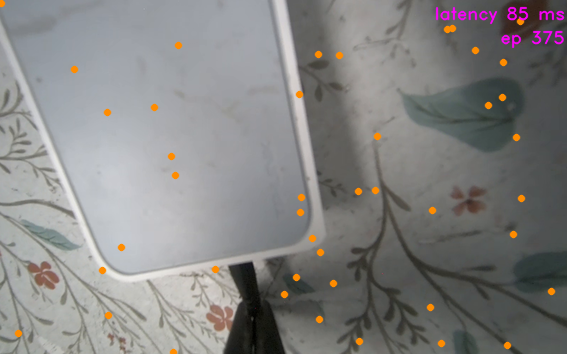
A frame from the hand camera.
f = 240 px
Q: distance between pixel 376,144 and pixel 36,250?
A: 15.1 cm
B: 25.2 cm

A: 15.1 cm

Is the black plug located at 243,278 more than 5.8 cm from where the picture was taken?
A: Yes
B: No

A: Yes

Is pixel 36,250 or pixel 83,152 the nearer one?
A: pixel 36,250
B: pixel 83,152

B: pixel 83,152

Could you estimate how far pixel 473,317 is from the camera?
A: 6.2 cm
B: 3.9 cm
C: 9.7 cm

C: 9.7 cm

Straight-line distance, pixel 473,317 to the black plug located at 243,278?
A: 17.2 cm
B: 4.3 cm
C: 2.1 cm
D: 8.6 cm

D: 8.6 cm

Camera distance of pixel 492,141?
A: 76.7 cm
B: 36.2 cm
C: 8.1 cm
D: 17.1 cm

C: 8.1 cm

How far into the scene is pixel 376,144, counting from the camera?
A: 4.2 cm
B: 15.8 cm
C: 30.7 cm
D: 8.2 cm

D: 8.2 cm

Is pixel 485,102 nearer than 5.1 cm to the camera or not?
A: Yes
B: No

B: No

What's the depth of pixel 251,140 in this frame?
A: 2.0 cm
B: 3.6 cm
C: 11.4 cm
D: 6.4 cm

D: 6.4 cm

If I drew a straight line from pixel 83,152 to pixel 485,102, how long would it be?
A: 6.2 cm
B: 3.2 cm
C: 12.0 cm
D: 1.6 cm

C: 12.0 cm

